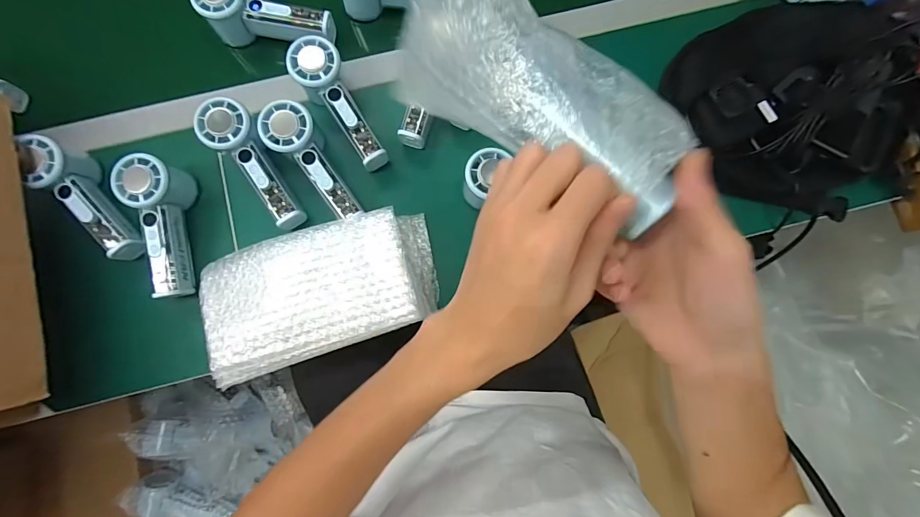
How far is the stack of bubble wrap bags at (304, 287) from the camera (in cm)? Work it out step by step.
Edge pixels: (203, 329), (431, 250)
Real size: about 26.4 cm
Size in the image = sqrt((431 - 203)^2 + (329 - 250)^2) = 241 px
Focal length: about 390 px
Depth = focal length * real size / size in the image = 390 * 26.4 / 241 = 42.7 cm
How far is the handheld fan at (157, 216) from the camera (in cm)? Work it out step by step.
Edge pixels: (138, 152), (192, 294)
Real size: about 17.1 cm
Size in the image = sqrt((192 - 138)^2 + (294 - 152)^2) = 152 px
Depth = focal length * real size / size in the image = 390 * 17.1 / 152 = 43.9 cm
